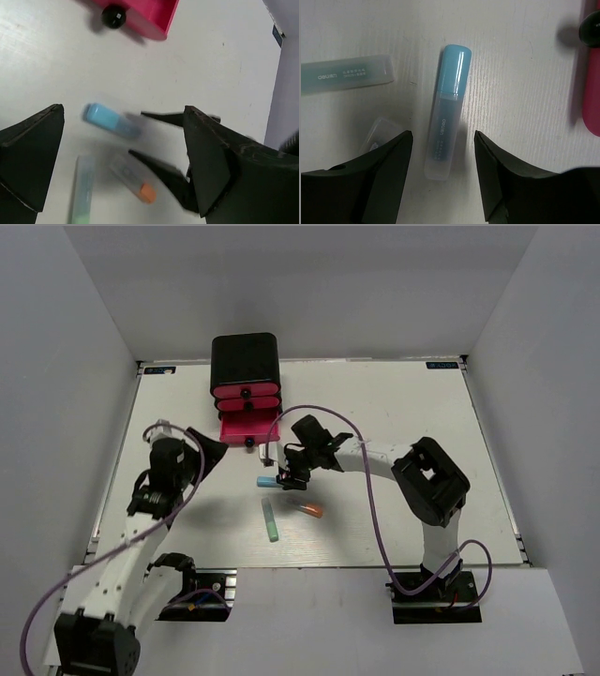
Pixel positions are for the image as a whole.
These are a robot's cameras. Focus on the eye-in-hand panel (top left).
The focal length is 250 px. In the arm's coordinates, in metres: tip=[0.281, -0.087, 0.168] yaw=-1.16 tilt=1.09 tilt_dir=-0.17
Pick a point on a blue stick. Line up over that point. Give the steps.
Blue stick: at (111, 120)
Spot straight below the gripper: (18, 93)
Offset right in the picture ≈ 0.111 m
Offset up in the picture ≈ -0.042 m
Picture right, in the arm's axes = (cos(yaw), sin(yaw)) = (cos(-1.16), sin(-1.16)) = (0.399, -0.917)
Picture up, in the arm's axes = (-sin(yaw), cos(yaw)) = (0.917, 0.399)
Move = offset right × picture right + offset up × picture up = 0.111 × (0.399, -0.917) + (-0.042) × (0.917, 0.399) = (0.006, -0.119) m
New position = tip + move = (0.281, -0.087) + (0.006, -0.119) = (0.287, -0.206) m
Distance to move = √(0.006² + (-0.119)²) = 0.119 m
Lined up before the move (within 0.02 m)? 0.119 ≥ 0.02, so no
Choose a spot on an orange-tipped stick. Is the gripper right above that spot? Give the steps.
Orange-tipped stick: at (135, 178)
Spot straight below the gripper: (18, 93)
Offset right in the picture ≈ 0.160 m
Offset up in the picture ≈ -0.138 m
Picture right, in the arm's axes = (cos(yaw), sin(yaw)) = (cos(-1.16), sin(-1.16)) = (0.399, -0.917)
Picture up, in the arm's axes = (-sin(yaw), cos(yaw)) = (0.917, 0.399)
Move = offset right × picture right + offset up × picture up = 0.160 × (0.399, -0.917) + (-0.138) × (0.917, 0.399) = (-0.063, -0.202) m
New position = tip + move = (0.281, -0.087) + (-0.063, -0.202) = (0.218, -0.289) m
Distance to move = √((-0.063)² + (-0.202)²) = 0.212 m
Lined up (within 0.02 m)? 0.212 ≥ 0.02, so no
